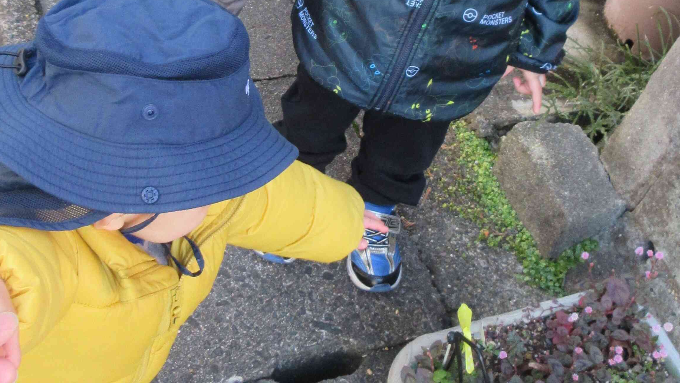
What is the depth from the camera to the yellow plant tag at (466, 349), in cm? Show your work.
Opposite edges: (464, 302), (467, 373)
Real span parallel to the image plane ≈ 16.2 cm
Apparent span = √((467 - 464)² + (373 - 302)²) = 71 px
Focal length ≈ 840 px
Depth = focal length · real span / apparent span = 840 · 16.2 / 71 = 191.7 cm
